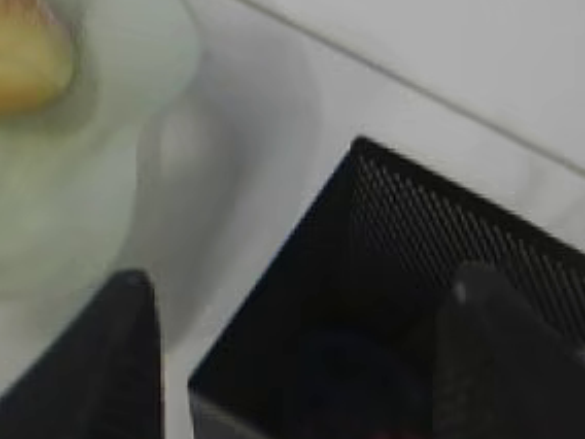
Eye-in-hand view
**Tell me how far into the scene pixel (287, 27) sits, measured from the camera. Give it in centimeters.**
Its depth is about 37.7 cm.

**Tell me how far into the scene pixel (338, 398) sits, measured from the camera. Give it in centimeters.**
Its depth is about 29.4 cm.

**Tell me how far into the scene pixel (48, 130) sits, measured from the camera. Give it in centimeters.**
Its depth is about 34.8 cm.

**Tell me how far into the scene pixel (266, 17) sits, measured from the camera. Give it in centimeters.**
Its depth is about 37.9 cm.

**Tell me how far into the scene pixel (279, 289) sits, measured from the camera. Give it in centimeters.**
Its depth is about 22.6 cm.

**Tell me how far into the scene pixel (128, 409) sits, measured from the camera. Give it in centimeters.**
Its depth is about 10.1 cm.

